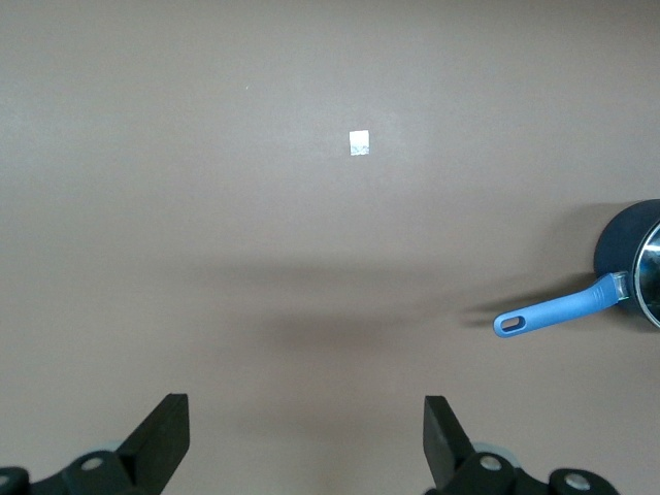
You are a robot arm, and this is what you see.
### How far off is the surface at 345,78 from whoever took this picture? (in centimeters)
50.6 cm

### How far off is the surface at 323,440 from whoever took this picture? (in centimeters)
58.9 cm

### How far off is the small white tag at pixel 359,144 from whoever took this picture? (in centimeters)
51.9 cm

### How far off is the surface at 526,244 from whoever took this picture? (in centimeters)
53.6 cm

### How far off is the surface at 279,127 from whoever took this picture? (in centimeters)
51.7 cm

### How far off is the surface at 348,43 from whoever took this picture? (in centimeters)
50.0 cm

